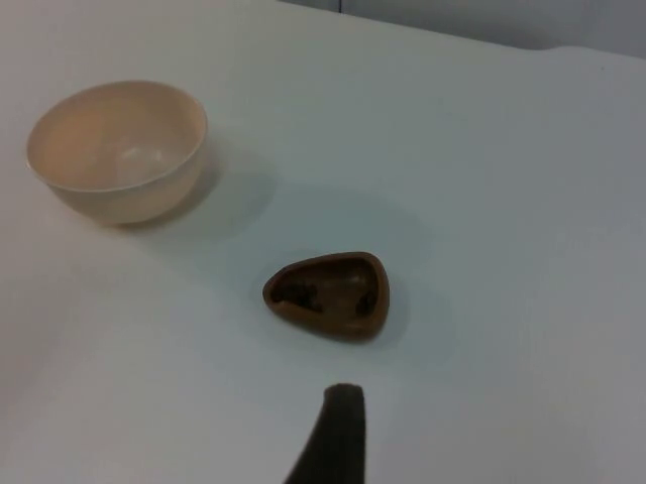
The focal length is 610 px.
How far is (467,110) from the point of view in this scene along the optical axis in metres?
0.634

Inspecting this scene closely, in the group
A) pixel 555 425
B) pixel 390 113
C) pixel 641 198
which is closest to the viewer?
pixel 555 425

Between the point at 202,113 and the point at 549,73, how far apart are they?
15.23 inches

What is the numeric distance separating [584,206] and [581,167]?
0.051 meters

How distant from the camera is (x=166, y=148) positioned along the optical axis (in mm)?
581

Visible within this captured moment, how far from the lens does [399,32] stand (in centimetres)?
73.4

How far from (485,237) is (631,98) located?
263 mm

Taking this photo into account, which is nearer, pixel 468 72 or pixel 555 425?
pixel 555 425

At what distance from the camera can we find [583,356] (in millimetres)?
443

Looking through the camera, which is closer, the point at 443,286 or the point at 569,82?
the point at 443,286

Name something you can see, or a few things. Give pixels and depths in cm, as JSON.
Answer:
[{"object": "cup", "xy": [331, 293], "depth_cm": 47.4}, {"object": "bowl", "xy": [118, 150], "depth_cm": 57.6}]

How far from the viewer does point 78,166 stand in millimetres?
549

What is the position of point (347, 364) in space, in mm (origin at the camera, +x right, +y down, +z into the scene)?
(19, 76, 443)

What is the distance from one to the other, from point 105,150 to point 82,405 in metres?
0.249

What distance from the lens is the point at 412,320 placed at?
46.7cm

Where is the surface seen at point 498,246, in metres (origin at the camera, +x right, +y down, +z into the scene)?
(0.147, -0.011, 0.513)

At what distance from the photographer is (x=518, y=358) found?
1.455 ft

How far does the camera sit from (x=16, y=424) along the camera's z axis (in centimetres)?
42.1
